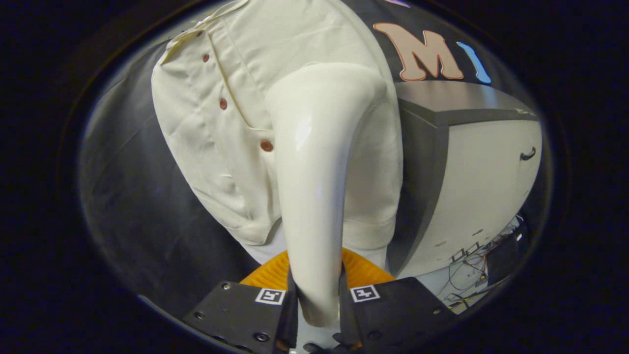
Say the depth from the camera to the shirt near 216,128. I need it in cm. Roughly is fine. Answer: 17 cm.
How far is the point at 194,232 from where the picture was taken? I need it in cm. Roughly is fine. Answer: 31 cm.
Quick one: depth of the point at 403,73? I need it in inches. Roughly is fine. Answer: 12 in.
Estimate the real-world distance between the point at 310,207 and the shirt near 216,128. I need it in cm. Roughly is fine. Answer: 18 cm.
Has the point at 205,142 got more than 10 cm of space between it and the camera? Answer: Yep.
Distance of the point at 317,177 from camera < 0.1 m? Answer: Yep.
